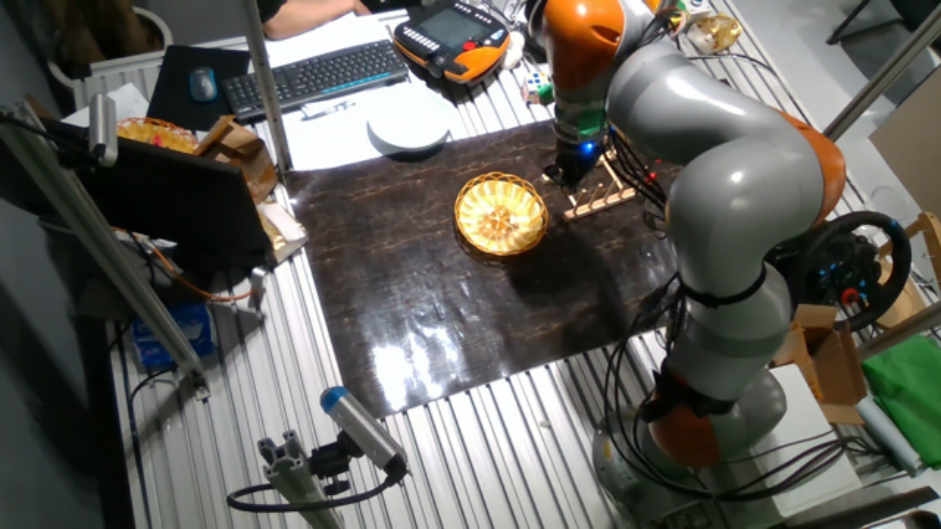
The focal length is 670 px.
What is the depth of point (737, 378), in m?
0.891
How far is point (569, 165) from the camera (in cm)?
126.0
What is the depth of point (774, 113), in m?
0.818
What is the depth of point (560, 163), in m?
1.247
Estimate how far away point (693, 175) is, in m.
0.770
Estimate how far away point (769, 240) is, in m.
0.760
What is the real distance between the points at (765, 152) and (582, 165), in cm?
53.7
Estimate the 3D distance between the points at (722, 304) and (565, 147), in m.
0.487
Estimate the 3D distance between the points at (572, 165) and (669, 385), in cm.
48.1
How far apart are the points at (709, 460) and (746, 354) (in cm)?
18.7
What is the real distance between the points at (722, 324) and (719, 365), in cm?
6.9
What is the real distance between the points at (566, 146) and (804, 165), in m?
0.514
